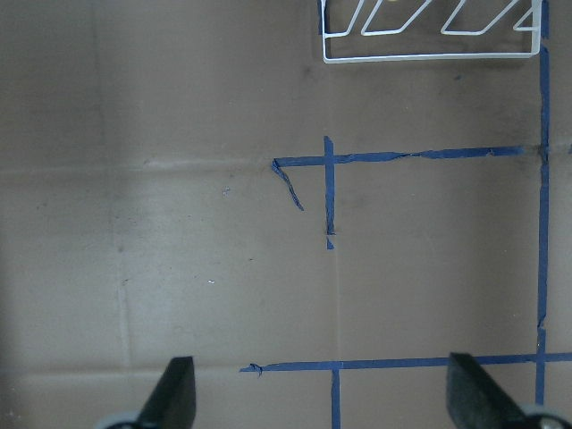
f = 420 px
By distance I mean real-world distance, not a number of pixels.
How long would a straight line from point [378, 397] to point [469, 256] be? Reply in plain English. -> Somewhere around 19.7cm.
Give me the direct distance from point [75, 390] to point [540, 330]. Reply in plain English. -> Estimated: 55.7cm.
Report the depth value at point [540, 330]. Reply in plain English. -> The camera is 48.2cm from point [540, 330].
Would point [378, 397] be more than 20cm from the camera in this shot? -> Yep.
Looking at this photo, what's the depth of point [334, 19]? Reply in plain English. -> I'd say 45.0cm.
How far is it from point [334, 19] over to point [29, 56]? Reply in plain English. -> Around 34.1cm.
